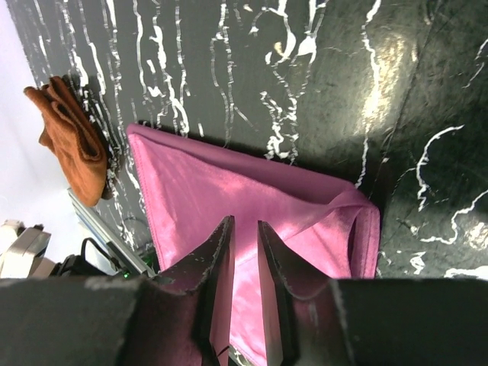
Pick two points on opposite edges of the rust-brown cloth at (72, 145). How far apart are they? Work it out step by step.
True size ≈ 15.9 cm
Edges: (37, 89), (102, 191)
Size in the image = √((102 - 37)² + (191 - 89)²) = 121 px
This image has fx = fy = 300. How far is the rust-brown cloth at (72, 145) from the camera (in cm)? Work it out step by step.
Distance from the camera = focal length × true size / size in the image = 300 × 15.9 / 121 = 39.4 cm
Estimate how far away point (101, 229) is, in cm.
61.6
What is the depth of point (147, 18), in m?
0.214
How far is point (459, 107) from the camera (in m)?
0.106
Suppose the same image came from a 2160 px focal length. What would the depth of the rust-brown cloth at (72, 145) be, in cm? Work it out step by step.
Distance from the camera = focal length × true size / size in the image = 2160 × 15.9 / 121 = 283.8 cm
